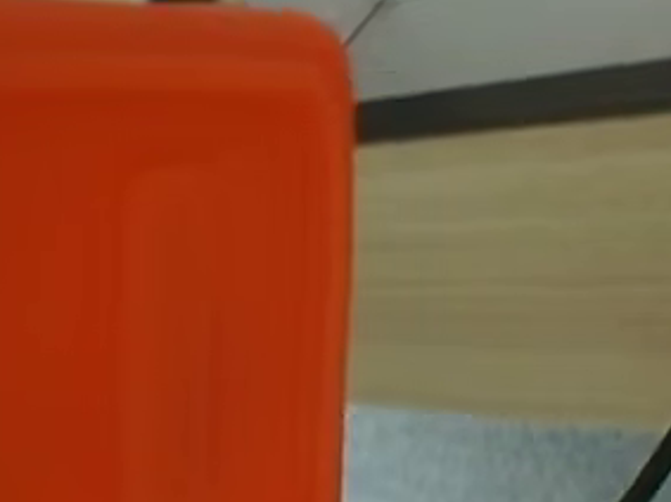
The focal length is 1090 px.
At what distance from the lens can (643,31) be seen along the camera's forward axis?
0.678 feet

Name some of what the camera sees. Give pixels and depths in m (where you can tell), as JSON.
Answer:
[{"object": "orange square", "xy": [13, 349]}, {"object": "box", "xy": [605, 27], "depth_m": 0.215}]

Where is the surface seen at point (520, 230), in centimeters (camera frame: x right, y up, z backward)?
(5.5, 0.6, -31.8)

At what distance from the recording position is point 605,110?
0.654 feet

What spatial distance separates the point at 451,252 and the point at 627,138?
3.45 inches

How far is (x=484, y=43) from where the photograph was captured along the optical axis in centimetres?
23.5

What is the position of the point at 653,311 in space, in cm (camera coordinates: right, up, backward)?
(9.5, -1.8, -31.1)

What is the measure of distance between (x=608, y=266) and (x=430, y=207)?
5.9 cm

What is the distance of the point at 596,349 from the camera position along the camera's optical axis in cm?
33.9

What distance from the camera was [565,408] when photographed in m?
0.370

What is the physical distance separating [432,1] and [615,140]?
0.060m

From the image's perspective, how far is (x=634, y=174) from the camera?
277 mm

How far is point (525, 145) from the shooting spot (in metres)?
0.292

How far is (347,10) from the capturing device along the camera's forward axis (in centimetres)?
26.9
